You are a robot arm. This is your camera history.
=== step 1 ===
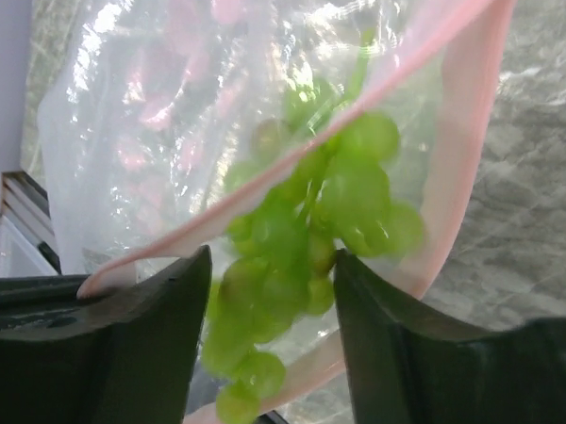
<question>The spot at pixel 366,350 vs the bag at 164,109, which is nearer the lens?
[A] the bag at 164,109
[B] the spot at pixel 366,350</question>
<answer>B</answer>
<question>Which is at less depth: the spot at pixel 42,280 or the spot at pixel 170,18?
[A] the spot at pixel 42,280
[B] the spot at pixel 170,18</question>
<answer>A</answer>
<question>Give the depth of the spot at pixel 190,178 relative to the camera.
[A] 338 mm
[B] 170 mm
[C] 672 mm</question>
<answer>A</answer>
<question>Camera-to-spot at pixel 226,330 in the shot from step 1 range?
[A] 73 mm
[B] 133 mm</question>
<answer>B</answer>
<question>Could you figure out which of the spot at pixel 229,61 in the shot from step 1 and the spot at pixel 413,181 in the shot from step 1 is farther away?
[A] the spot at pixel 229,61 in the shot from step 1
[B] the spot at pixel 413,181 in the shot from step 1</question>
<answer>A</answer>
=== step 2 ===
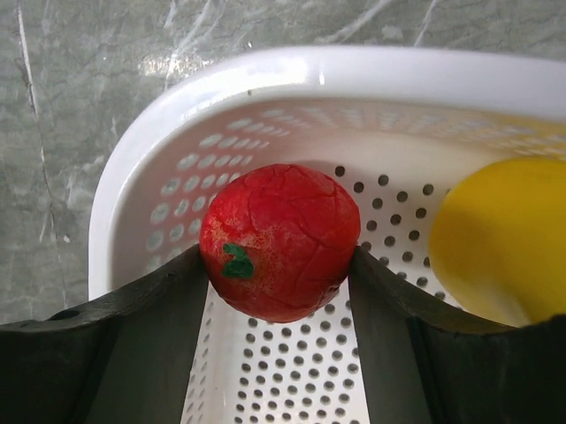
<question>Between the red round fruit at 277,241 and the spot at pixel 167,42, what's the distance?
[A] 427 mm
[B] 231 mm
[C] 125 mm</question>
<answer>C</answer>
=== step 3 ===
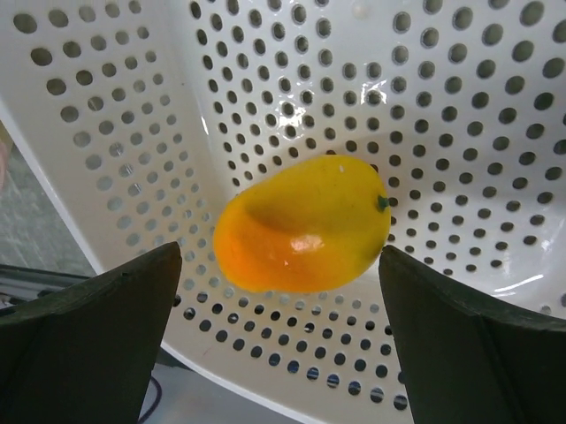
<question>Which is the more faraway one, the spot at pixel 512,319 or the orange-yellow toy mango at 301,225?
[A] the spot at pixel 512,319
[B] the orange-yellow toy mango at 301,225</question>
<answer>B</answer>
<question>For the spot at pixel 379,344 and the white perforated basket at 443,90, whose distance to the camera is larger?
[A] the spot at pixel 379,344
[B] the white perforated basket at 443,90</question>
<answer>A</answer>
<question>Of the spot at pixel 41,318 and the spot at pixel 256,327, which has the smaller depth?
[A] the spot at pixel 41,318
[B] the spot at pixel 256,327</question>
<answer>A</answer>
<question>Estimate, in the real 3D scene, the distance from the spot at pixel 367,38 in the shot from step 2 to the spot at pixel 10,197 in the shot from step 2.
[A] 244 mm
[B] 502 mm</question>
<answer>A</answer>
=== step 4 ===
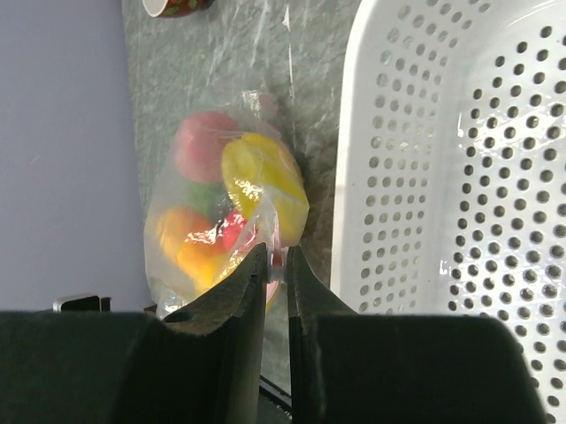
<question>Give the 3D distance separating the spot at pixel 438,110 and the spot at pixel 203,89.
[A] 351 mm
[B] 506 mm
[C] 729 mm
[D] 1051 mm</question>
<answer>A</answer>
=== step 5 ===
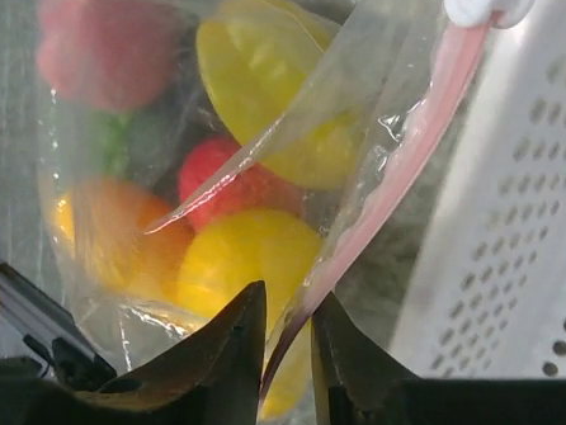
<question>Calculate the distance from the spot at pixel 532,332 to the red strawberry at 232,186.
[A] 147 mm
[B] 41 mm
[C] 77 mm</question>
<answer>A</answer>
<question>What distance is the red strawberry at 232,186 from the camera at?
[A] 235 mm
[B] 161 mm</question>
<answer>A</answer>
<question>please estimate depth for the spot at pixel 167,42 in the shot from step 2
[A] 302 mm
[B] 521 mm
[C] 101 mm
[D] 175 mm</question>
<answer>D</answer>
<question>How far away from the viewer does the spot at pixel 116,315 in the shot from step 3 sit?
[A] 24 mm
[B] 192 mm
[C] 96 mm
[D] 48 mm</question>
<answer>C</answer>
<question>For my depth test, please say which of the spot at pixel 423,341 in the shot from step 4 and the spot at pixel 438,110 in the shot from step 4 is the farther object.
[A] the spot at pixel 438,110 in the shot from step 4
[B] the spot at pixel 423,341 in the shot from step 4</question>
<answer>A</answer>
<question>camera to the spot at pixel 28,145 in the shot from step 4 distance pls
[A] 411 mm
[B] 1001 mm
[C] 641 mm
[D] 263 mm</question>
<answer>C</answer>
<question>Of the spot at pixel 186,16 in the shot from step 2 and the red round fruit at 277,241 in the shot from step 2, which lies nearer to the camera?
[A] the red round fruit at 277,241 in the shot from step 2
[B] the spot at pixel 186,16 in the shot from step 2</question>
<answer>A</answer>
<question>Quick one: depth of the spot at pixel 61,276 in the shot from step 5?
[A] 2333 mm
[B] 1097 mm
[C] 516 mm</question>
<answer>C</answer>
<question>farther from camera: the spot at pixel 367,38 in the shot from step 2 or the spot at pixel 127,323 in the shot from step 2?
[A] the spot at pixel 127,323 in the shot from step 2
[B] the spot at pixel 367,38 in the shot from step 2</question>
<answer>B</answer>
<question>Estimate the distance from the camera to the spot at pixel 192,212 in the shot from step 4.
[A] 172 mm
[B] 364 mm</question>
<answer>B</answer>
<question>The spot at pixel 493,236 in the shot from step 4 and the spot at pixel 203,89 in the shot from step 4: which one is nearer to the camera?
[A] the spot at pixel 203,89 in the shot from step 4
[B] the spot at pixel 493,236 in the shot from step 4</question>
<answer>B</answer>
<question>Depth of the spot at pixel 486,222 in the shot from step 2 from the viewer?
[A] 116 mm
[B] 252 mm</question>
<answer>A</answer>
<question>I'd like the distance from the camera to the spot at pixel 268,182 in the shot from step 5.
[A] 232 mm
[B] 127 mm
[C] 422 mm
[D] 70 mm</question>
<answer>A</answer>
